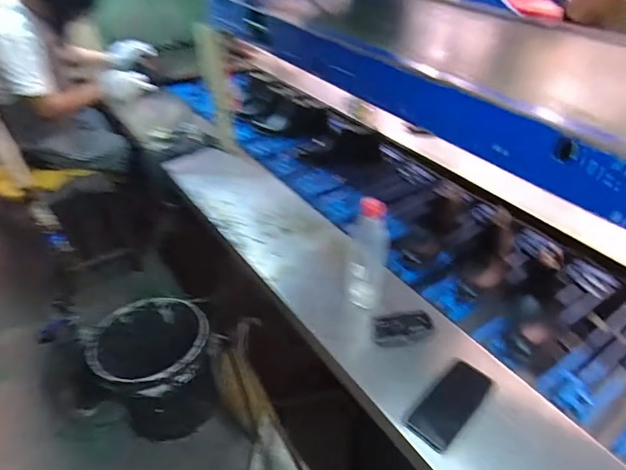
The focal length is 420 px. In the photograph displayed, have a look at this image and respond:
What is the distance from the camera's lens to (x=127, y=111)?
1.848 metres

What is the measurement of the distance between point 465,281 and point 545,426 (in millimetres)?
381

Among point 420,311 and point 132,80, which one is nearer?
point 420,311

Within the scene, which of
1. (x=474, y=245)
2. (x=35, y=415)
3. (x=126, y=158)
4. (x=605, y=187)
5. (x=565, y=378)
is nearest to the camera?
(x=605, y=187)

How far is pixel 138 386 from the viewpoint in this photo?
1.146m

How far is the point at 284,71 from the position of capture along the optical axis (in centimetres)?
208.3

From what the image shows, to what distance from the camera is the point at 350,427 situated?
1.327 meters

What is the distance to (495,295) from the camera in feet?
2.857

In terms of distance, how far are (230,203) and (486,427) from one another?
847 millimetres

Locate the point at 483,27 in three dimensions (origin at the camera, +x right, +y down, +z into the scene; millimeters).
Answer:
(593, -711, 1495)

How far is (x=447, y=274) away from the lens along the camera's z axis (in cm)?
99.5

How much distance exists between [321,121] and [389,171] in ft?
1.094

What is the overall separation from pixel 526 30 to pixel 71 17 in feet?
4.838

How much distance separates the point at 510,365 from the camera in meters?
0.780

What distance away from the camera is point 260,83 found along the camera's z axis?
5.625ft

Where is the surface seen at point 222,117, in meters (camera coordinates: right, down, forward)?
(-0.285, -0.370, 1.419)

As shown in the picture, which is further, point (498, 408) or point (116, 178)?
point (116, 178)

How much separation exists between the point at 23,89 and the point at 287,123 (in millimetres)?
843

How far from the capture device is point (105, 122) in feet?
6.124

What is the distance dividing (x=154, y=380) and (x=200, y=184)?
0.553 meters

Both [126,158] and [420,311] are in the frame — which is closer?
[420,311]

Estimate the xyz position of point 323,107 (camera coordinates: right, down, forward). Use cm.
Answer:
(4.1, -43.6, 150.9)

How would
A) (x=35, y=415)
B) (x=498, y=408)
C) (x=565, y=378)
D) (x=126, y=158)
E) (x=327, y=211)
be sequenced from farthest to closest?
(x=126, y=158) → (x=35, y=415) → (x=327, y=211) → (x=565, y=378) → (x=498, y=408)
